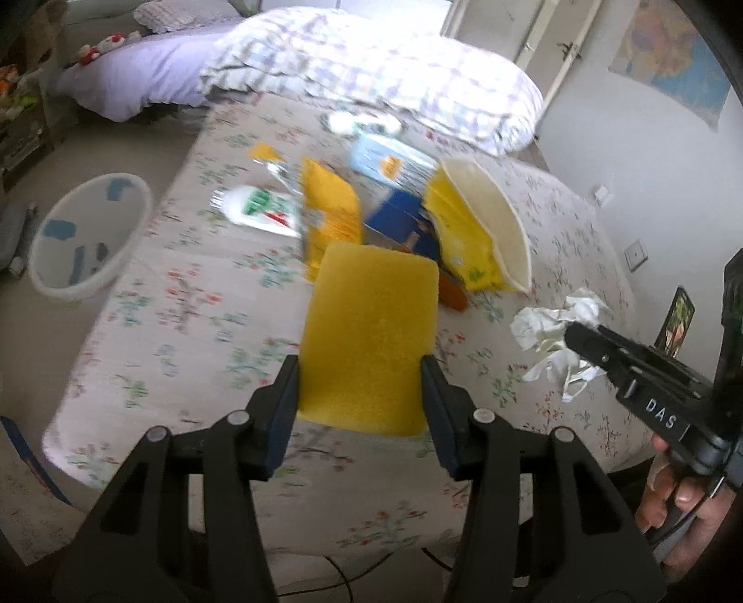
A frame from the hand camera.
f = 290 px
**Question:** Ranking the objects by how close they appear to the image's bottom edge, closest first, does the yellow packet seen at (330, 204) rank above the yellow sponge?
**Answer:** no

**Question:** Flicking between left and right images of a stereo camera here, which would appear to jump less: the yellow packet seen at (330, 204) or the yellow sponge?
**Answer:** the yellow packet

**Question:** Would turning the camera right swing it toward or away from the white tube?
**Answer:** away from

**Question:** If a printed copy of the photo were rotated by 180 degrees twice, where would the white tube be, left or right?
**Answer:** left

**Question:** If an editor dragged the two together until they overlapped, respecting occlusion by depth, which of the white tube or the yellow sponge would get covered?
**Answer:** the white tube

